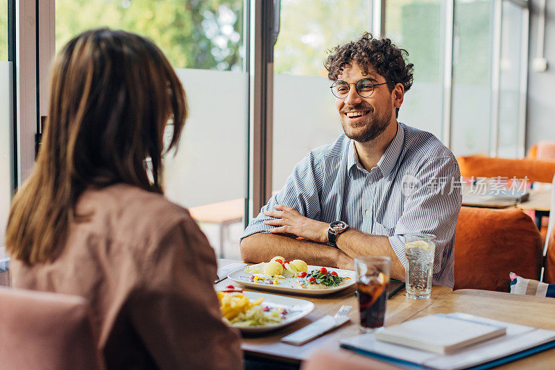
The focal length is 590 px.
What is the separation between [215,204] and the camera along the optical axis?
9.78 ft

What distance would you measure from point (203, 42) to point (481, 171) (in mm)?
2620

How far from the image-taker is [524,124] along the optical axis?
8.08m

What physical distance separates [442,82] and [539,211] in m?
2.51

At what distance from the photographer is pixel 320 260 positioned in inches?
73.7

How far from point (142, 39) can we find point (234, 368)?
557 millimetres

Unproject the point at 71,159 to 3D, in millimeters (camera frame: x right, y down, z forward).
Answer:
(-323, -40, 929)

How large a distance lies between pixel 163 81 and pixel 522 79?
7.92 meters

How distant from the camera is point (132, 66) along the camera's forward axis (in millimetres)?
941

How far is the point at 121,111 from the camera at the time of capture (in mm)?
931

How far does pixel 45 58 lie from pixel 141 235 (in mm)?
1436

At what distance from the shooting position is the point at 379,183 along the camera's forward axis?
2.08 m

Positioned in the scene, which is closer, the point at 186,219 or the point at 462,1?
the point at 186,219

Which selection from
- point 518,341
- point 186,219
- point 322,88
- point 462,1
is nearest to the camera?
point 186,219

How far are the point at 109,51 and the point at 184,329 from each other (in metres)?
0.45

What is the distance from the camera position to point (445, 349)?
1.04 meters

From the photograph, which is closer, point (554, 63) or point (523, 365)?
point (523, 365)

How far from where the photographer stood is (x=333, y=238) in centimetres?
192

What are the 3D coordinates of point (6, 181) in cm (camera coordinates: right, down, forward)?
(-94, -1, 205)

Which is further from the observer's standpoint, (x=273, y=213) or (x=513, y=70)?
(x=513, y=70)

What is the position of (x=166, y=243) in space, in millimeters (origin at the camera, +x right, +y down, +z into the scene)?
(-163, 86, 866)

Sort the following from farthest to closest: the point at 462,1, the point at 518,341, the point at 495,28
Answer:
the point at 495,28 > the point at 462,1 > the point at 518,341

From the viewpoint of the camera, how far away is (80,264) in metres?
0.90
